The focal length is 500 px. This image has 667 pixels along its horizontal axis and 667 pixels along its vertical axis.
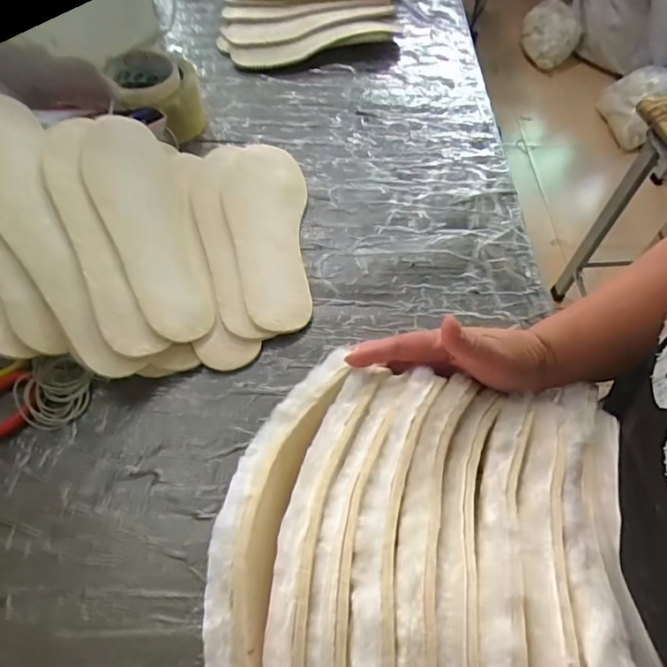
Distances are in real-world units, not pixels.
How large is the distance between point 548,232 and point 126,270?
5.077 feet

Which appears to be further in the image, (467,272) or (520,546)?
(467,272)

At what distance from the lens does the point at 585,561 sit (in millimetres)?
289

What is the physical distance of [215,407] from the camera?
44.0cm

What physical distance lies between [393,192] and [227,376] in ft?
0.963

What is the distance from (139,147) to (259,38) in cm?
29.0

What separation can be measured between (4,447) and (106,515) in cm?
11.1

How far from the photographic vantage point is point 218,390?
0.449 m

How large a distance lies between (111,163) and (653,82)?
2.047m

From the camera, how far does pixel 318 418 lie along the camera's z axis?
35.9 centimetres

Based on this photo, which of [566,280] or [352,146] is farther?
[566,280]

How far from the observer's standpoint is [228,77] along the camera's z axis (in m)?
0.679

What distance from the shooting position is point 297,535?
0.296 meters

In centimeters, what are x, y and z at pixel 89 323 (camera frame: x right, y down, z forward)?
(-20.3, -0.8, 41.5)

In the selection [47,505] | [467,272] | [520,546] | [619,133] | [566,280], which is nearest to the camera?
[520,546]

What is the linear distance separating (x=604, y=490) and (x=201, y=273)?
1.252ft

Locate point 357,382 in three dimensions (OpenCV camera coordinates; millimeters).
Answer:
(19, 37, 381)

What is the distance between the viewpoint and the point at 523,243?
1.774 ft

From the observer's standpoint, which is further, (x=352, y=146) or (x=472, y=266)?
(x=352, y=146)

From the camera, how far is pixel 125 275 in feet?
1.462

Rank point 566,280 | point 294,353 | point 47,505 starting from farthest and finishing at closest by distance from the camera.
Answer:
point 566,280 > point 294,353 > point 47,505

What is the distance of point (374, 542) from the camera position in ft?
0.963

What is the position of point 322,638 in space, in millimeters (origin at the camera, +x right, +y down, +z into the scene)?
(-6, 161, 263)
